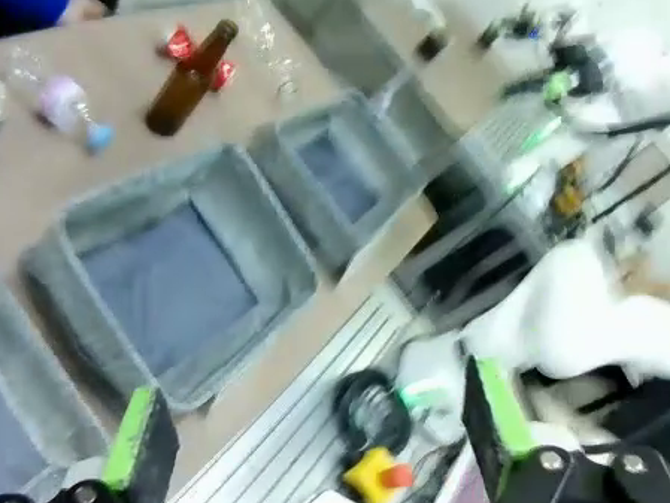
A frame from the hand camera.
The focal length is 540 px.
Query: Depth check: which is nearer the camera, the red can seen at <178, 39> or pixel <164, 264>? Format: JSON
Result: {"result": "pixel <164, 264>"}
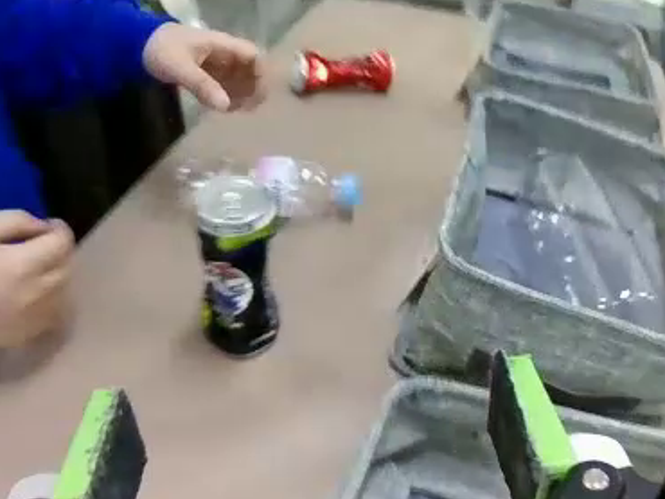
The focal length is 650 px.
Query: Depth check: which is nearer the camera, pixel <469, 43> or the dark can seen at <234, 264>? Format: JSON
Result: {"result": "dark can seen at <234, 264>"}
